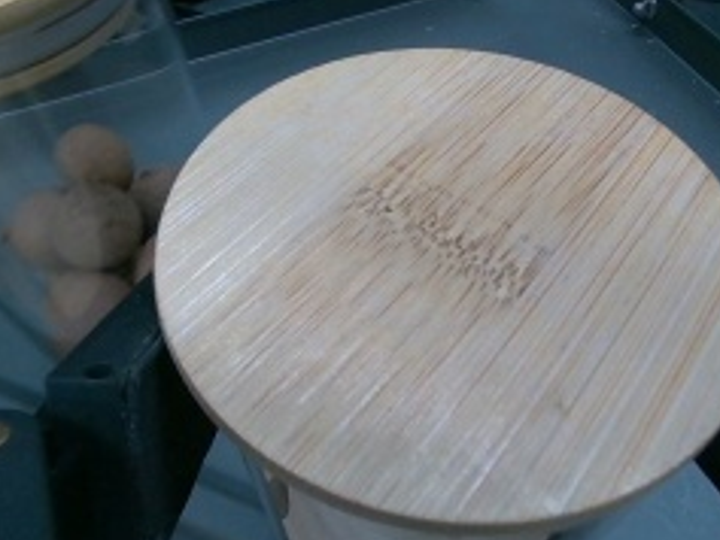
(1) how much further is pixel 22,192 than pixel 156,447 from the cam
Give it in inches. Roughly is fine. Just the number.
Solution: 2
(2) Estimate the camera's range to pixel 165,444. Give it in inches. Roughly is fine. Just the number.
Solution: 3
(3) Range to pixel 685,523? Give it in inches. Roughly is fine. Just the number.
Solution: 7
